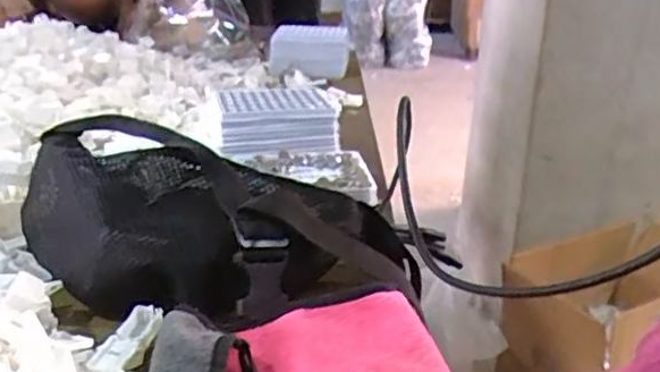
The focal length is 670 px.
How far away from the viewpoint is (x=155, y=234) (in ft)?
1.532

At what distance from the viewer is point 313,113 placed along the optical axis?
2.336ft

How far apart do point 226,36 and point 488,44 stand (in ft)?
2.733

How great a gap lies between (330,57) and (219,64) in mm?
203

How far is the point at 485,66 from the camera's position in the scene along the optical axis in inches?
76.43

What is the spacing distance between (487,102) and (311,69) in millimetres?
881

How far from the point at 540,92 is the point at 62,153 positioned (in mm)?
1256

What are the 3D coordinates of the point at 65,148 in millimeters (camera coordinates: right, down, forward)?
(-204, -29, 520)

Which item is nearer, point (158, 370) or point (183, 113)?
point (158, 370)

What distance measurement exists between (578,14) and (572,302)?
0.671m

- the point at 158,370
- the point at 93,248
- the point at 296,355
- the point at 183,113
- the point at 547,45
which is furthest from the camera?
the point at 547,45

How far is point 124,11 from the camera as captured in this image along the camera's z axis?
159.0 cm

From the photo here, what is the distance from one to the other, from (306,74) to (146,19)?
0.322 meters

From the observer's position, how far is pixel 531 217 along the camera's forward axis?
1.591 metres

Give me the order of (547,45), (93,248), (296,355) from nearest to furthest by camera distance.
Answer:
(296,355) → (93,248) → (547,45)

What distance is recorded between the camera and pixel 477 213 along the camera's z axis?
6.287 ft

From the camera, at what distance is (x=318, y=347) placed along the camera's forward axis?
41.9 cm

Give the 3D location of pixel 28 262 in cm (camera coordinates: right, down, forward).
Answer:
(-22.4, 5.7, 50.2)

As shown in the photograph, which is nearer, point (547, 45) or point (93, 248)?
point (93, 248)

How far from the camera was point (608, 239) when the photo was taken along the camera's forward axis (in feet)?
5.350

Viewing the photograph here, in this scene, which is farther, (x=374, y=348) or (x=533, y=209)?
(x=533, y=209)

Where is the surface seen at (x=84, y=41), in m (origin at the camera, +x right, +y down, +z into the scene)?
(-0.349, -0.206, 0.962)

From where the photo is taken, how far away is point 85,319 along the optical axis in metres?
0.461
